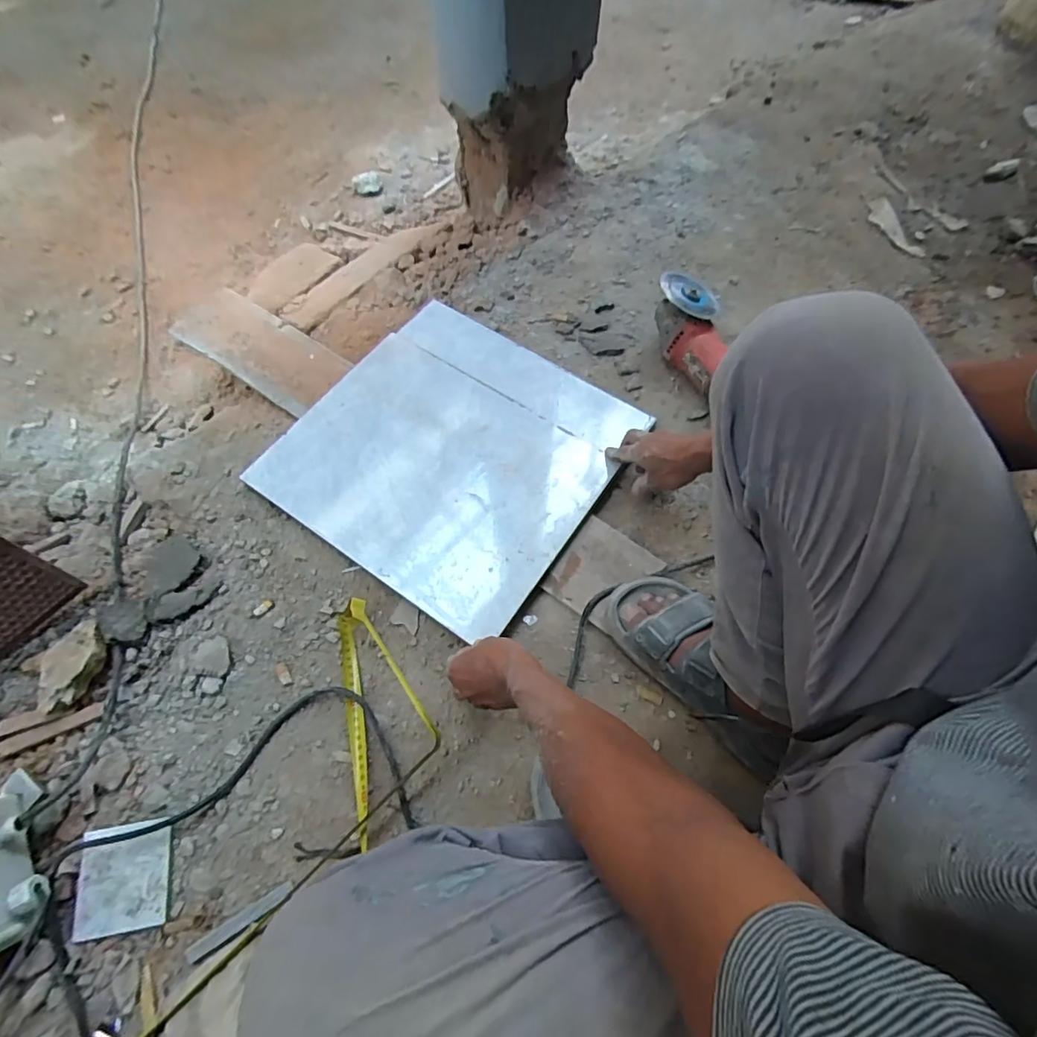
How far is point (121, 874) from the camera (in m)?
0.509
